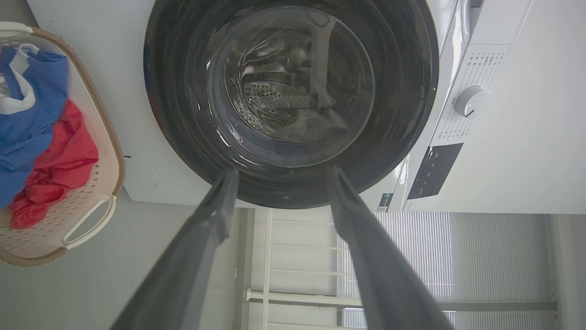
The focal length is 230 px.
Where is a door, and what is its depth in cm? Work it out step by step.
Pixel: (183, 114)
Edge pixels: (150, 104), (433, 104)
Size in pixels = 433 - 150 = 283 px
Physical size ≈ 49.7 cm
Distance = focal length × physical size / size in pixels = 230 × 49.7 / 283 = 40.4 cm
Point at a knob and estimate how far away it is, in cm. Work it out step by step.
Pixel: (471, 100)
Edge pixels: (461, 114), (480, 87)
Size in pixels = √((480 - 461)² + (114 - 87)²) = 33 px
Physical size ≈ 5.6 cm
Distance = focal length × physical size / size in pixels = 230 × 5.6 / 33 = 39.0 cm
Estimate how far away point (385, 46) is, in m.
0.35
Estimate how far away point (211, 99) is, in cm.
43.1
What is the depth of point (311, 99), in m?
0.45
